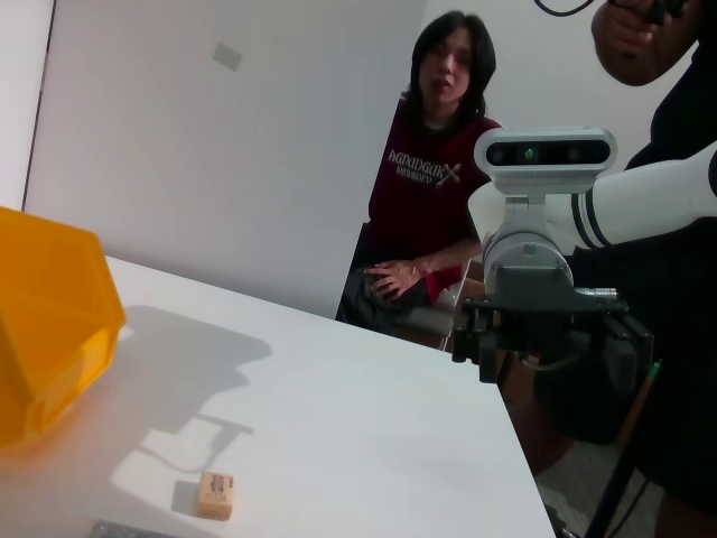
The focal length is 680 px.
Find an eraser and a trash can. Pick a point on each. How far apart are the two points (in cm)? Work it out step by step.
Eraser: pixel (216, 495), depth ≈ 44.3 cm
Trash can: pixel (45, 335), depth ≈ 52.1 cm
Difference across the image ≈ 17.4 cm
Depth difference = 52.1 - 44.3 = 7.8 cm
Total distance = √(difference across the image² + depth difference²) = √(17.4² + 7.8²) = 19.1 cm
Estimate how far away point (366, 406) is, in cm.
65.0
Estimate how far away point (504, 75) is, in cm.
274.8
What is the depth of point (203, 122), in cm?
81.3
